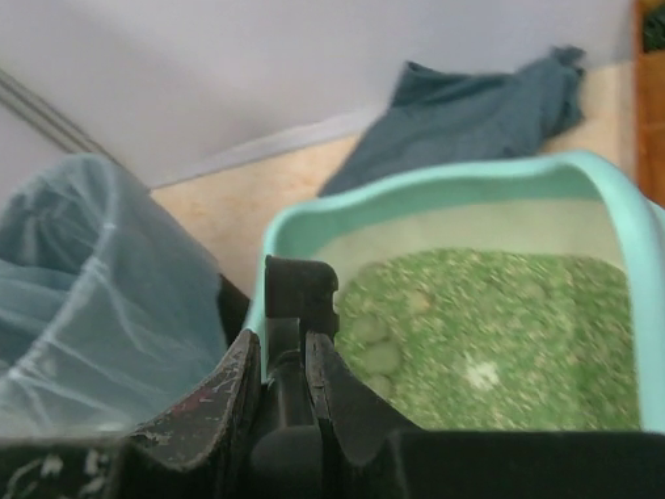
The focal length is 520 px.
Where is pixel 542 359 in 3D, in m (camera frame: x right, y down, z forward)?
(0.170, 0.089, 0.423)

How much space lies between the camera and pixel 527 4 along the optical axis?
22.14 inches

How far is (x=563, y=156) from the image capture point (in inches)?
12.94

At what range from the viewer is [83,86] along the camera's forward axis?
755 millimetres

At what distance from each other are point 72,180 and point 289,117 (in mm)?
367

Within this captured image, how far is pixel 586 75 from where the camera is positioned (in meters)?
0.58

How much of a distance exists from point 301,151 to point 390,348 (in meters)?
0.37

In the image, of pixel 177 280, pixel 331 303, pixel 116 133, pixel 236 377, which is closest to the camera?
pixel 236 377

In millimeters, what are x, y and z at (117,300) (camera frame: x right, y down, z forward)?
(-149, 35, 347)

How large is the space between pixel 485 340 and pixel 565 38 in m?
0.36

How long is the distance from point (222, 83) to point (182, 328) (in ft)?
1.43

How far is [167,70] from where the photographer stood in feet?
2.33

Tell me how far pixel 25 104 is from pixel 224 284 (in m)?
0.54

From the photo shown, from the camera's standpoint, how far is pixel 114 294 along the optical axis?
1.131 feet

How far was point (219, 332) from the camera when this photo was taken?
444 millimetres

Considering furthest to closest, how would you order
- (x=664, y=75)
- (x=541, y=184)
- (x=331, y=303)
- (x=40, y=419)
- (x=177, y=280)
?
(x=664, y=75)
(x=177, y=280)
(x=541, y=184)
(x=40, y=419)
(x=331, y=303)

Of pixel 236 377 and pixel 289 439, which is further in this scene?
pixel 236 377

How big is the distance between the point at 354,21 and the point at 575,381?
45.1cm

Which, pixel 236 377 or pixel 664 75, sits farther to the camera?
pixel 664 75

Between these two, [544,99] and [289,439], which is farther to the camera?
[544,99]

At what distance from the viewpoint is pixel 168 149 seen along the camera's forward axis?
0.86 meters

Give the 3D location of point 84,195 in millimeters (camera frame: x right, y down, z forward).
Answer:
(-234, -51, 473)

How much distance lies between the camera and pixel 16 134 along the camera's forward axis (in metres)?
0.77
